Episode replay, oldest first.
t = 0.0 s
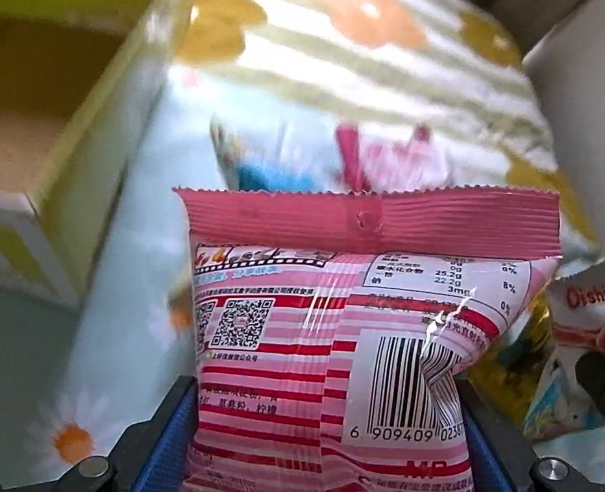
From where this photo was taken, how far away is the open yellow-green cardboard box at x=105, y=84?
About 150 mm
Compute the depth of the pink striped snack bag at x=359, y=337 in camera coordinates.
About 86 mm
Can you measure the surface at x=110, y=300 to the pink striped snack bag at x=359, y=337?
About 192 mm
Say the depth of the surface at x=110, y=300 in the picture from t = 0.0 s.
About 230 mm
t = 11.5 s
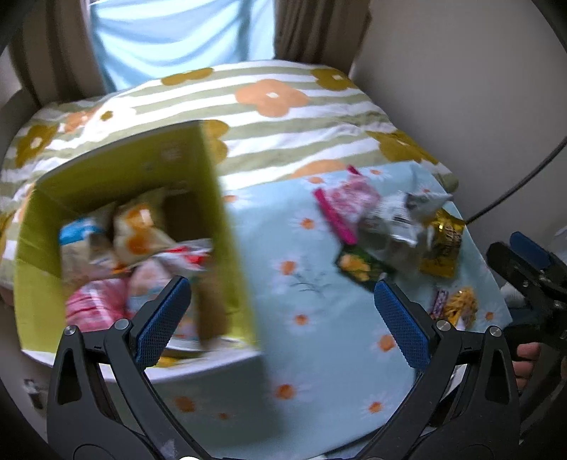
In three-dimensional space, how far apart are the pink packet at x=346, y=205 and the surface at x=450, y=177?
About 564 mm
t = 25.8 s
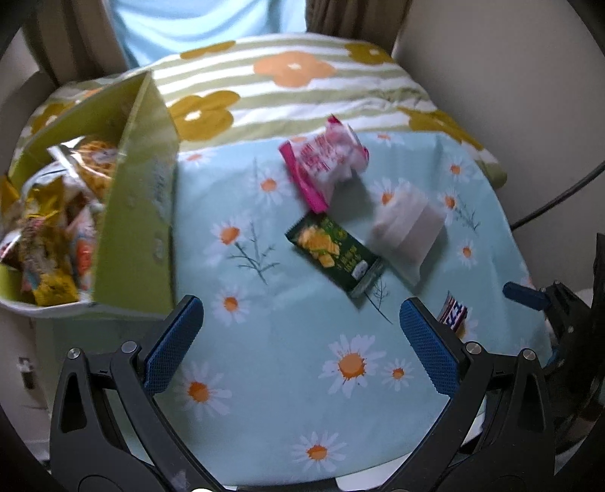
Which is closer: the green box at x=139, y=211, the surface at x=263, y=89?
The green box at x=139, y=211
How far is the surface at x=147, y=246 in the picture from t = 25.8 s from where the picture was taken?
About 165 mm
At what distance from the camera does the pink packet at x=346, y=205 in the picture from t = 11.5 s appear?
About 307 mm
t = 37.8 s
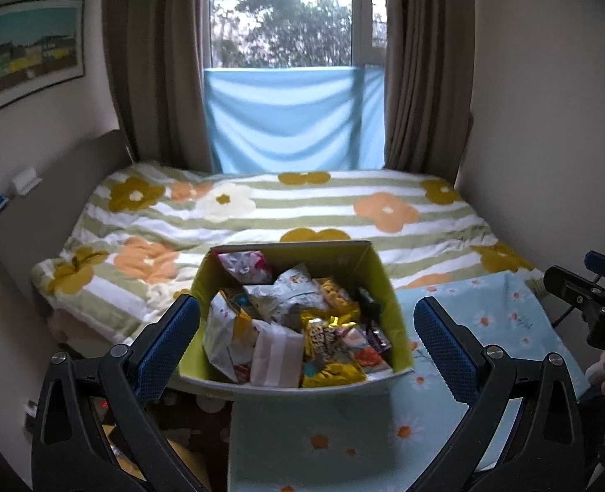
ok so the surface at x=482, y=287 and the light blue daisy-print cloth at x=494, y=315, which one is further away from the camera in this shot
The surface at x=482, y=287
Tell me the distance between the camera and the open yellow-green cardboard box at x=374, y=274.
About 427 mm
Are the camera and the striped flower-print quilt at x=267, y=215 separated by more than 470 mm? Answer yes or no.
Yes
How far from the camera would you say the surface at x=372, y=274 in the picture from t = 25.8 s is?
About 223 mm
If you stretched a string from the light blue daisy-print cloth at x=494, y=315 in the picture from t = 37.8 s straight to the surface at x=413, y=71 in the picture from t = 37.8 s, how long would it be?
About 1246 mm
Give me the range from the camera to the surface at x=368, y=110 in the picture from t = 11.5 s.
About 806 mm
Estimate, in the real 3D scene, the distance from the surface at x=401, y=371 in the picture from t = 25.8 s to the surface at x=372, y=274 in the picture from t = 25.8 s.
About 106 mm
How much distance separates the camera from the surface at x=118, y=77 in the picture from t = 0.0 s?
About 159 mm
